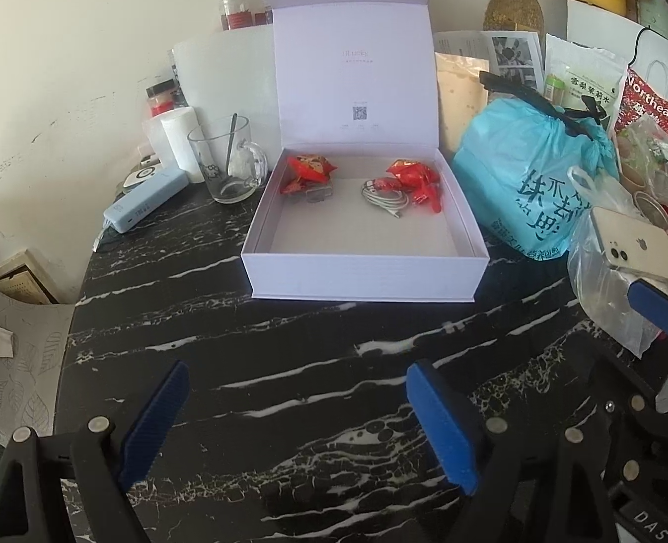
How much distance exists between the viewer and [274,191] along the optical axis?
0.361 meters

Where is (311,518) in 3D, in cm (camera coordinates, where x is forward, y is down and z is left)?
(16.3, 17.4, 1.0)

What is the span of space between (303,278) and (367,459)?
16.5 cm

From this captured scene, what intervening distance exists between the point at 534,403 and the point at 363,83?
1.379 ft

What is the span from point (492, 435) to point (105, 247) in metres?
0.508

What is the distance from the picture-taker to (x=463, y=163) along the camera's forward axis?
14.21 inches

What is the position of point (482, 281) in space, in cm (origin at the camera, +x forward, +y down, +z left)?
(30.4, 1.0, -16.2)

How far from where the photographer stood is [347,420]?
21.6 centimetres

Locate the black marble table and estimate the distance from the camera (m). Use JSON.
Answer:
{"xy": [289, 351], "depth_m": 0.259}

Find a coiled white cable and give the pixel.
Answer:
(384,198)

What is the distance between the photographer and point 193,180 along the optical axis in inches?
18.48

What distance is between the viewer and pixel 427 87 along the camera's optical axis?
0.354 meters

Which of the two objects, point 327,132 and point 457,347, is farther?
point 327,132

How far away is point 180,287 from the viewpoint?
0.313 metres

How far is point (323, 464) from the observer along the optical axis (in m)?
0.193

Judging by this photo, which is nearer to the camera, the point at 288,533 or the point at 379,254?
the point at 288,533

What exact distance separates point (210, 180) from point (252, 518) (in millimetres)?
394

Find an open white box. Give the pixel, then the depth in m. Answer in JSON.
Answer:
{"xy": [361, 280], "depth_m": 0.273}

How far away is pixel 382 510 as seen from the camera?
16.6 centimetres

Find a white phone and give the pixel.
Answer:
(634,245)

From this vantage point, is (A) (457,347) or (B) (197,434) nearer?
(B) (197,434)

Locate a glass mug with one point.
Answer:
(223, 163)

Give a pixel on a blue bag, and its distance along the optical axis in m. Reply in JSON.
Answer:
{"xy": [528, 183], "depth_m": 0.250}
